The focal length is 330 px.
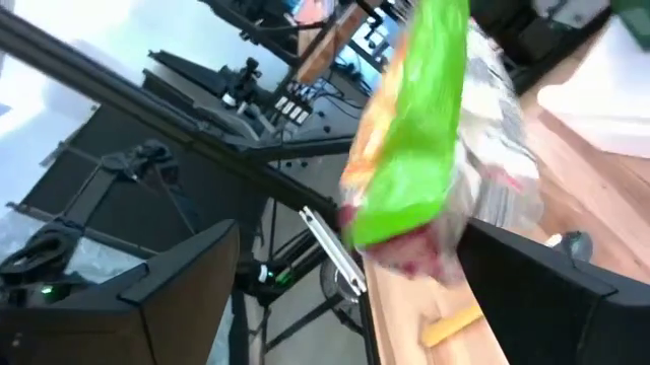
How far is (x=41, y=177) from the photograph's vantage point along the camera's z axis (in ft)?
7.397

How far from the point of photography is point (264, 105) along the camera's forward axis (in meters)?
1.611

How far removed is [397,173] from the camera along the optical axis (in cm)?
8.9

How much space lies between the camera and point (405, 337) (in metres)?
0.380

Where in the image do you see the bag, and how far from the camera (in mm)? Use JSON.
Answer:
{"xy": [416, 132], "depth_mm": 89}

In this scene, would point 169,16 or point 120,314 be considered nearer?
point 120,314

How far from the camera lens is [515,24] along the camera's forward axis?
371 millimetres

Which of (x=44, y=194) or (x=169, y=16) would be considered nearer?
(x=44, y=194)

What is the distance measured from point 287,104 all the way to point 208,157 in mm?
1191

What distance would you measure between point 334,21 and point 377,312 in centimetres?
124.0

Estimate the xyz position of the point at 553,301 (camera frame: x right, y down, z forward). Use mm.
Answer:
(48, 25, 68)

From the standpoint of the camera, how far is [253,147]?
1.475ft

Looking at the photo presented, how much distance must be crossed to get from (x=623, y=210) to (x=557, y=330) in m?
0.287

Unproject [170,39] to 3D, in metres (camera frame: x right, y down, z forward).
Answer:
(-1.395, -1.289, 3.001)

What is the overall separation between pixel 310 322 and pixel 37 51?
1.847 m

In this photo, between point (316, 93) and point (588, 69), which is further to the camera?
point (316, 93)

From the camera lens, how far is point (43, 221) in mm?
2161

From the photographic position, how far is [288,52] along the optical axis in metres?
1.642
